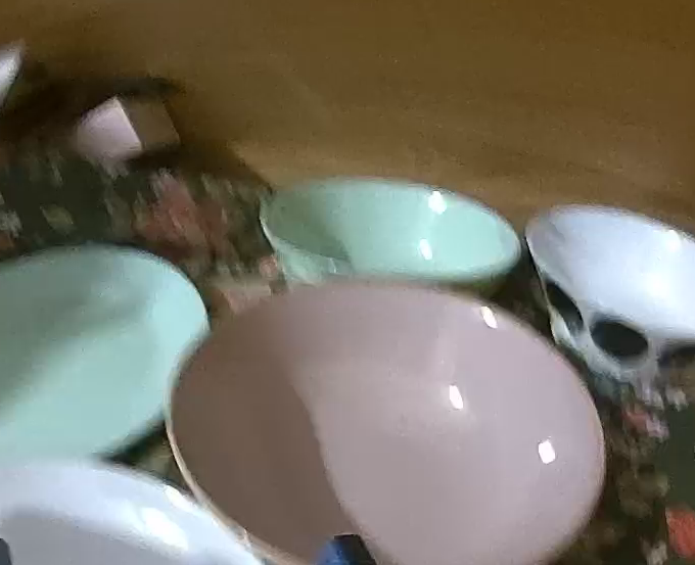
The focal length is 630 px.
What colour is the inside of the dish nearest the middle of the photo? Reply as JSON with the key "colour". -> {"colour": "pink"}
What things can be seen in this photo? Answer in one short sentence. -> Several bowls or dishes sit on a dark floral cloth in front of a plain brown surface.
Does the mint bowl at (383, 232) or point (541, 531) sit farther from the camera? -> mint bowl at (383, 232)
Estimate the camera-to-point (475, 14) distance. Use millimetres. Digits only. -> 369
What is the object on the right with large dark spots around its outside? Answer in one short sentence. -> It is a white bowl.
